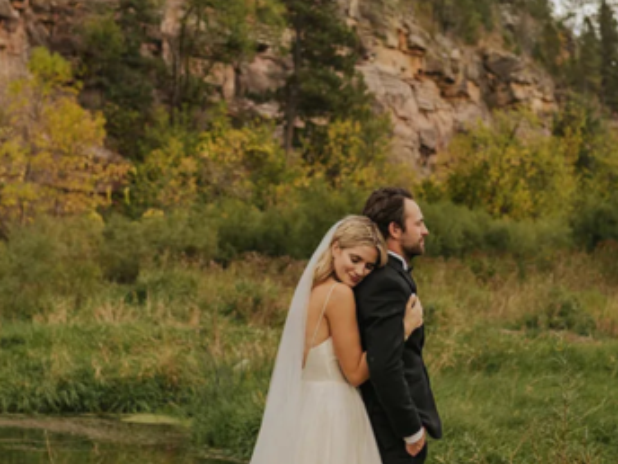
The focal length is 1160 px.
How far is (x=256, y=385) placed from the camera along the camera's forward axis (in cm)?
1223

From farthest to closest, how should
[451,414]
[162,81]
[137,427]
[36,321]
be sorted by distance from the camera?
[162,81] → [36,321] → [137,427] → [451,414]

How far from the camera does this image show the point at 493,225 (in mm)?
26389

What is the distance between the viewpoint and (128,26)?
3710cm

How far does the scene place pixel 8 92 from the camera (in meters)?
31.7

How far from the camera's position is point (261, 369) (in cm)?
1283

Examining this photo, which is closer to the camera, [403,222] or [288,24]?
[403,222]

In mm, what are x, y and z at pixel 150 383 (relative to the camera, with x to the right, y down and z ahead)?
(-1840, 1766, 13593)

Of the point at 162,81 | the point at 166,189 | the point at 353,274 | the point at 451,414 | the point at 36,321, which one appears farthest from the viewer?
the point at 162,81

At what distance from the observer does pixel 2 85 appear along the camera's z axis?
107 feet

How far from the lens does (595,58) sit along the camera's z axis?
2626 inches

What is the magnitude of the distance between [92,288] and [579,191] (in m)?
23.3

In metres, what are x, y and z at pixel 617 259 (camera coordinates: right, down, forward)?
(5.72, 0.52, 21.29)

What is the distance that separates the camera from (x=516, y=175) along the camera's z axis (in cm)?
3406

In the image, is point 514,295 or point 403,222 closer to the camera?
point 403,222

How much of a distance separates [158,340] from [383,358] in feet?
32.9

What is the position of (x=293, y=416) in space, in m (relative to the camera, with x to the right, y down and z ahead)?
(-0.06, 0.76, 4.76)

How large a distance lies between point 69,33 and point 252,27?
19.9ft

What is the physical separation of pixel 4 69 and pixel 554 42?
137 feet

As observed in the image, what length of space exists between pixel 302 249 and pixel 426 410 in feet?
58.2

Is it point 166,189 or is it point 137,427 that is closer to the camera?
point 137,427

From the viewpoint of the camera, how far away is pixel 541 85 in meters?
61.5

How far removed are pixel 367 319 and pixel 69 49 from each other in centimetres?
3367
